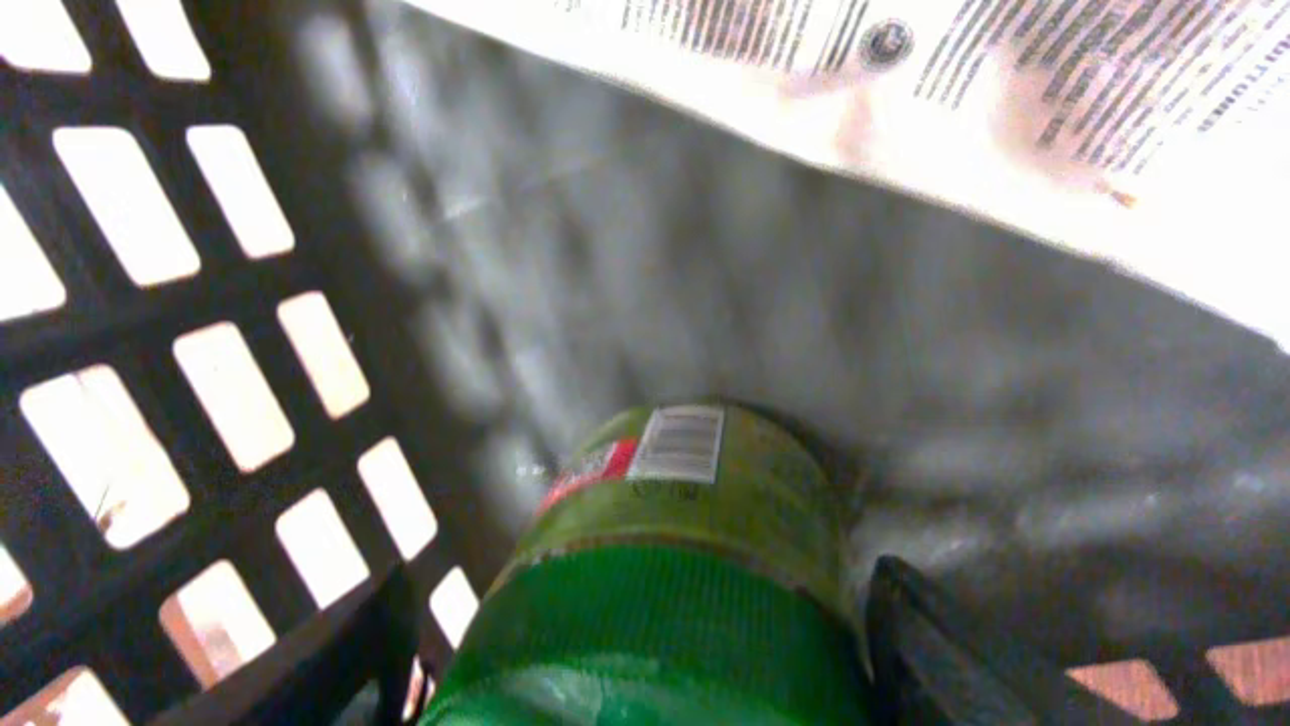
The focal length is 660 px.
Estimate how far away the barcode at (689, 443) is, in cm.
12.0
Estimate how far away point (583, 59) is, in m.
0.11
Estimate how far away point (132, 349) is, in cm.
10.2
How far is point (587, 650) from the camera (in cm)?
7.4
